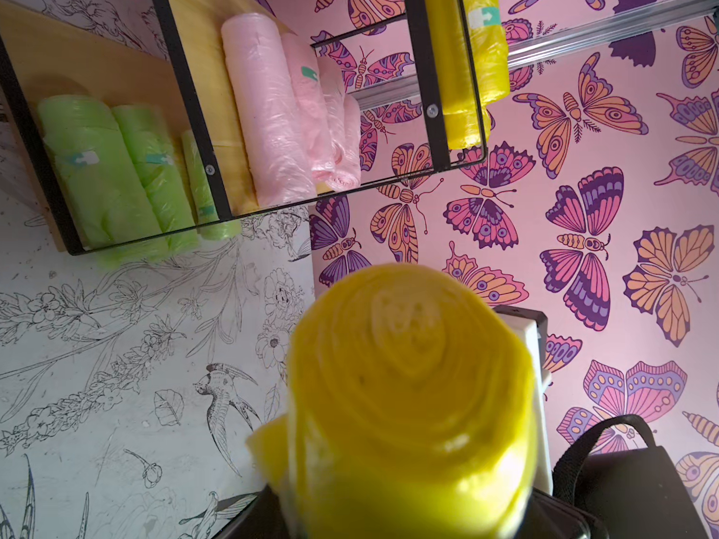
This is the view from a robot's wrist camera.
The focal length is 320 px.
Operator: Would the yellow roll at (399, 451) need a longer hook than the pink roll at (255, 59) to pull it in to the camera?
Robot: No.
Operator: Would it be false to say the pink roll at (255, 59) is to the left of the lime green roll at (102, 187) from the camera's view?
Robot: Yes.
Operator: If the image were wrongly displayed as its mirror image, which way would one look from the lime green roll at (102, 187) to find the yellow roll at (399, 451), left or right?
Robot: Left.
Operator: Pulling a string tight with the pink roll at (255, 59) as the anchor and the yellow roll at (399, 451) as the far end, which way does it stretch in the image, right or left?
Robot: Right.
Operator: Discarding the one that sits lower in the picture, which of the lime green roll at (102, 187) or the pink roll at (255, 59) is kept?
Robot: The pink roll.
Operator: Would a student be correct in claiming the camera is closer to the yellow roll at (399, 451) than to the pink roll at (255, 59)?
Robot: Yes.
